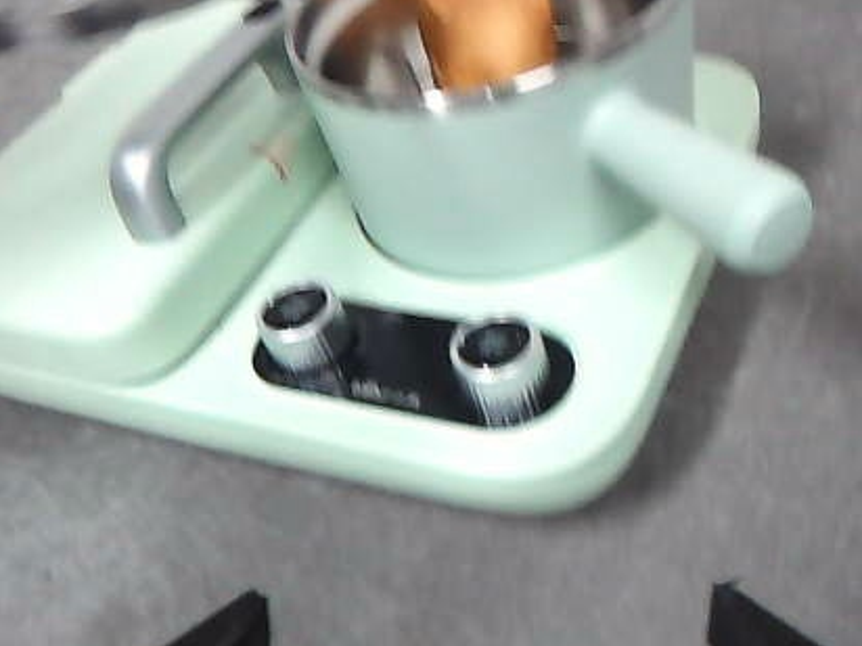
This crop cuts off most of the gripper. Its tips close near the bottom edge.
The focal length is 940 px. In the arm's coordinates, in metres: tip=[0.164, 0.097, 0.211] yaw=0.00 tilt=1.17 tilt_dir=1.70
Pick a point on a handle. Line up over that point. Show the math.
Handle: pixel (747, 208)
Spot straight below the gripper: below the image
Error right in the image: about 0.059 m
Error up in the image: about 0.171 m
Image right, in the arm's axes = (cos(yaw), sin(yaw)) = (cos(0.00), sin(0.00)) = (1.000, 0.000)
Image up, in the arm's axes = (-sin(yaw), cos(yaw)) = (0.000, 1.000)
Move = error right * image right + error up * image up = 0.059 * (1.000, 0.000) + 0.171 * (0.000, 1.000) = (0.059, 0.171) m
Goal = tip + move = (0.164, 0.097) + (0.059, 0.171) = (0.223, 0.268) m
Length of the move = sqrt(0.059^2 + 0.171^2) = 0.181 m
Lined up before the move (within 0.02 m)? 0.181 >= 0.02, so no
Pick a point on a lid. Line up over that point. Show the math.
Lid: pixel (21, 270)
Spot straight below the gripper: below the image
Error right in the image: about -0.227 m
Error up in the image: about 0.249 m
Image right, in the arm's axes = (cos(yaw), sin(yaw)) = (cos(0.00), sin(0.00)) = (1.000, 0.000)
Image up, in the arm's axes = (-sin(yaw), cos(yaw)) = (0.000, 1.000)
Move = error right * image right + error up * image up = -0.227 * (1.000, 0.000) + 0.249 * (0.000, 1.000) = (-0.227, 0.249) m
Goal = tip + move = (0.164, 0.097) + (-0.227, 0.249) = (-0.063, 0.346) m
Length of the move = sqrt((-0.227)^2 + 0.249^2) = 0.337 m
Lined up before the move (within 0.02 m)? 0.337 >= 0.02, so no
